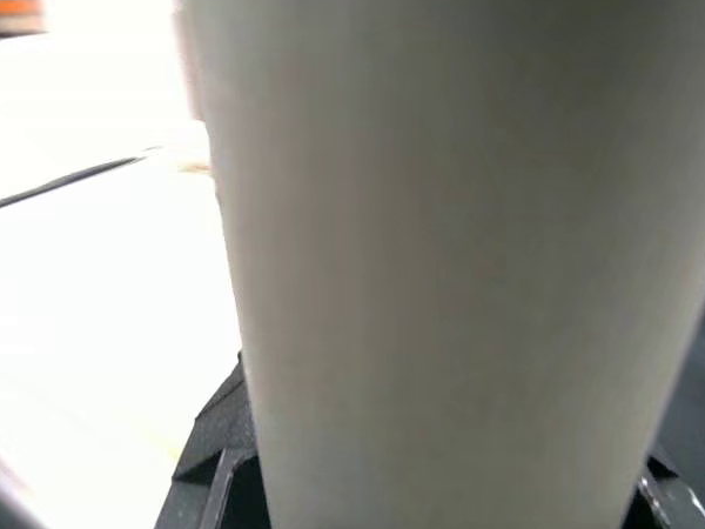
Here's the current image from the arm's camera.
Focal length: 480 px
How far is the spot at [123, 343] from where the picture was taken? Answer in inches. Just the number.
13.1
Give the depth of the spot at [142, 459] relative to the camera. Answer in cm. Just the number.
25.9
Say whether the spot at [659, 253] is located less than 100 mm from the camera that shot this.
yes
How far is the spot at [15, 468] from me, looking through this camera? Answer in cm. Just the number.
24.5
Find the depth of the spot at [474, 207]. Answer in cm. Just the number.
4.1
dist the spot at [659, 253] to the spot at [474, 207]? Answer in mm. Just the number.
18
